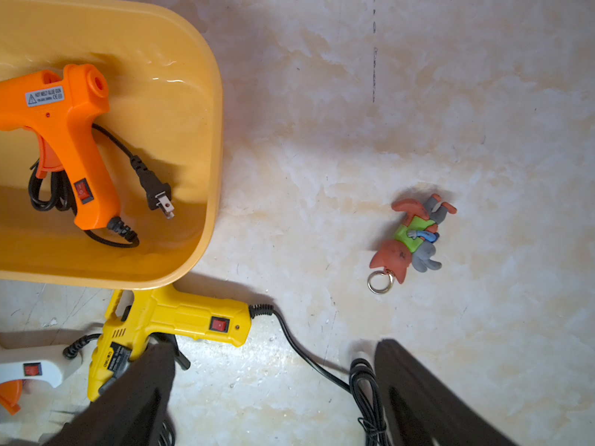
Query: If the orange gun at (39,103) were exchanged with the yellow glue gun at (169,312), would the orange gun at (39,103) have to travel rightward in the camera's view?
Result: Yes
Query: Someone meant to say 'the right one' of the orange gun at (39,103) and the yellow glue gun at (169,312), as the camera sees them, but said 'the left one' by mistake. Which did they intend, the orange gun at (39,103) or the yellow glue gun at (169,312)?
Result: The yellow glue gun
